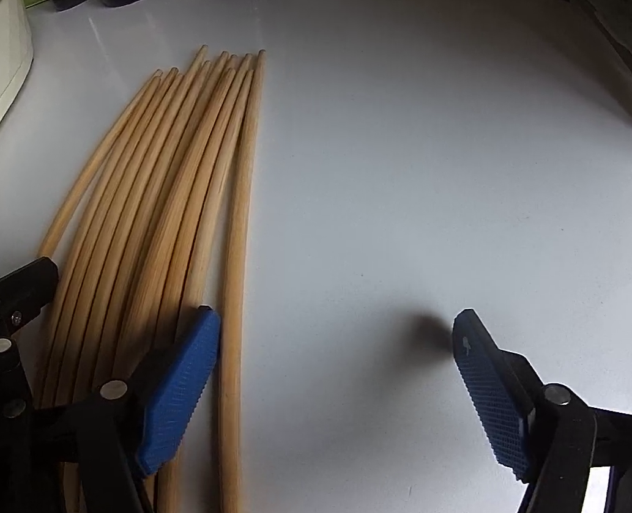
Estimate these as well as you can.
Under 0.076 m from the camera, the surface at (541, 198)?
no

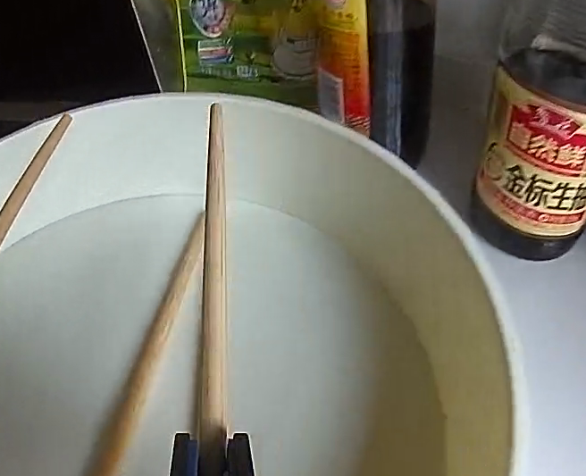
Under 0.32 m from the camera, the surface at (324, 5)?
yes

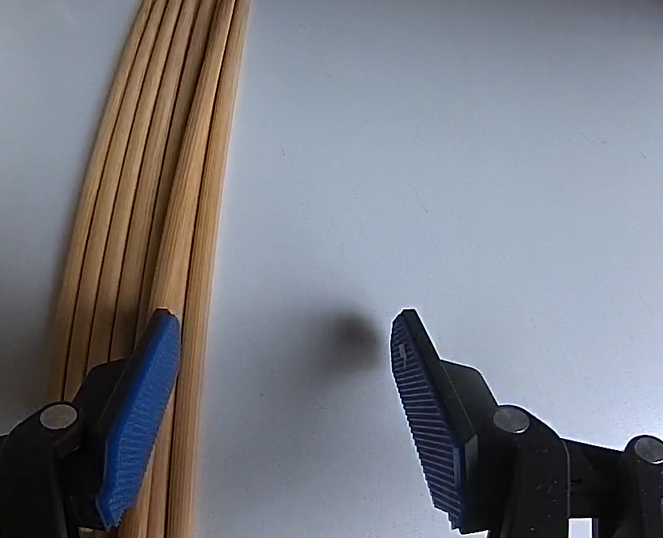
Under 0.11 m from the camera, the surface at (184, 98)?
no

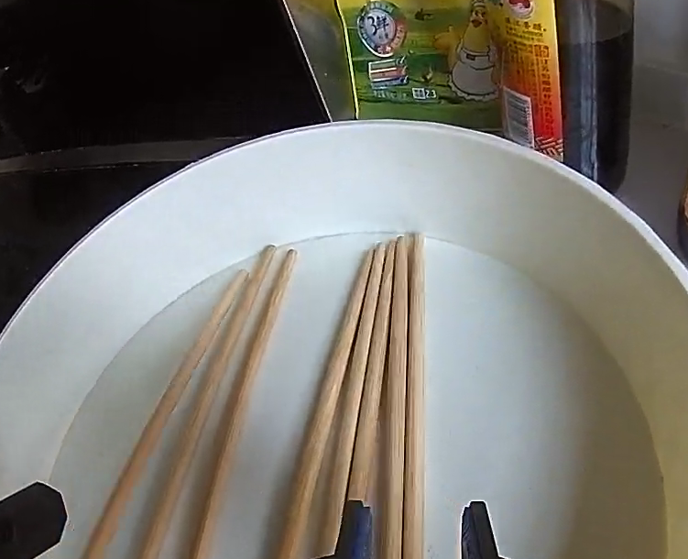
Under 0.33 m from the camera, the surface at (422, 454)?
yes

